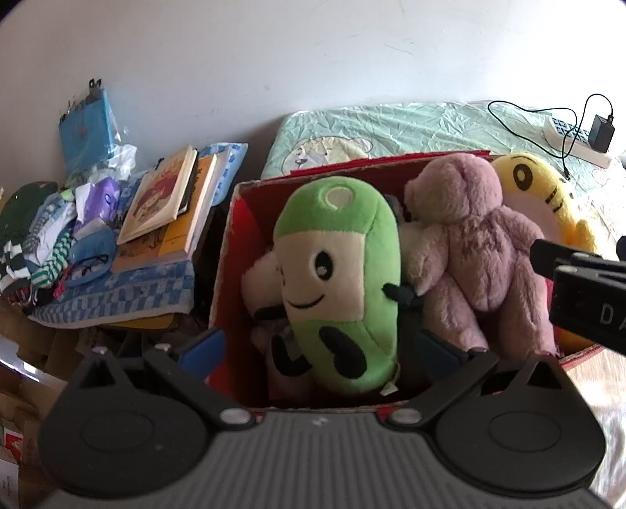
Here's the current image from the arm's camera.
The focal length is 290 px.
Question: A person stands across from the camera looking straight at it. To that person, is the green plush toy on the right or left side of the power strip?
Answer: right

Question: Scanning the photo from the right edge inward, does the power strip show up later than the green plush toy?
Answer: no

